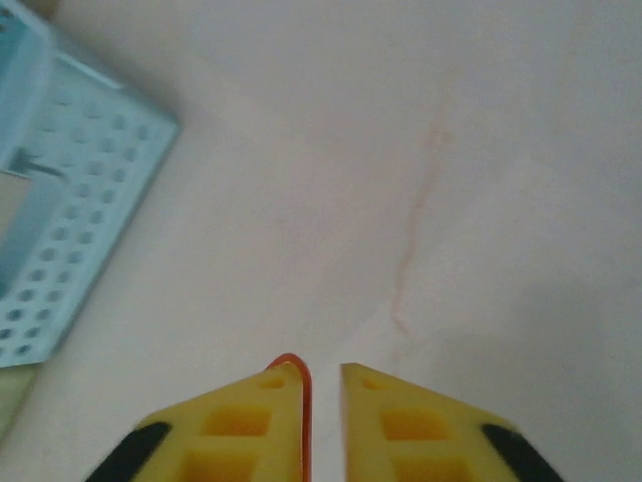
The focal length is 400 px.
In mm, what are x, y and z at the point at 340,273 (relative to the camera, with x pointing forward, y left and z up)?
(176, -10, -15)

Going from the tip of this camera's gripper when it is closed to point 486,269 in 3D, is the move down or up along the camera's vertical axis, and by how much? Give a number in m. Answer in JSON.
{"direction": "up", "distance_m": 0.023}

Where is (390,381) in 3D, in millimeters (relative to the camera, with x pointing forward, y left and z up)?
(81, -15, -29)

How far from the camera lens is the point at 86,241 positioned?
0.24m

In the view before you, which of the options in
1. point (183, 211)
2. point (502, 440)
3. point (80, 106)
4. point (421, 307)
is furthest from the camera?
point (183, 211)

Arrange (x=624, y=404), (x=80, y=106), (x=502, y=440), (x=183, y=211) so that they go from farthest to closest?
(x=183, y=211), (x=80, y=106), (x=624, y=404), (x=502, y=440)

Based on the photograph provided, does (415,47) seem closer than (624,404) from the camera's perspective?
No

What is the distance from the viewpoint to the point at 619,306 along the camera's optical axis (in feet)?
0.41

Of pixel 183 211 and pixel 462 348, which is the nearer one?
pixel 462 348

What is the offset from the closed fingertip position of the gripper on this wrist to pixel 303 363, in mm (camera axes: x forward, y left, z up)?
(83, 8, -21)

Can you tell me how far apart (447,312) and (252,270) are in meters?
0.10

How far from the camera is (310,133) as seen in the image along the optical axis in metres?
0.20

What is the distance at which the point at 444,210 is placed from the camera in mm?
158

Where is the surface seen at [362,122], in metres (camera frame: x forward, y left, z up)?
(0.183, -0.020, 0.055)

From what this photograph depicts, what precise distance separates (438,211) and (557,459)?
0.307 ft

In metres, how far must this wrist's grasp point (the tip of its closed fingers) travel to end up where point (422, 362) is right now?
0.07

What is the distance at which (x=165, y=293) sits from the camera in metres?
0.23

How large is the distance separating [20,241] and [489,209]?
0.747 ft

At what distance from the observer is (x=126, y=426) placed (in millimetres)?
229

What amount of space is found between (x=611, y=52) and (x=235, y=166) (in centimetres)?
17.2

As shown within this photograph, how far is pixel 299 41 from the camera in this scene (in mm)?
210

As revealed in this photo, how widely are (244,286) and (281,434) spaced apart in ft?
0.47

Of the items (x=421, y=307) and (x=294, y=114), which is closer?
(x=421, y=307)

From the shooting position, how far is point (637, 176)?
12.9cm

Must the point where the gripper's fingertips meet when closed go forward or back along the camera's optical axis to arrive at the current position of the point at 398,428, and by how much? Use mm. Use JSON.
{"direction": "back", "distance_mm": 21}

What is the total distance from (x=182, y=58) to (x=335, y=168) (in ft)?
0.49

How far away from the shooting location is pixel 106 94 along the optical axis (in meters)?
0.20
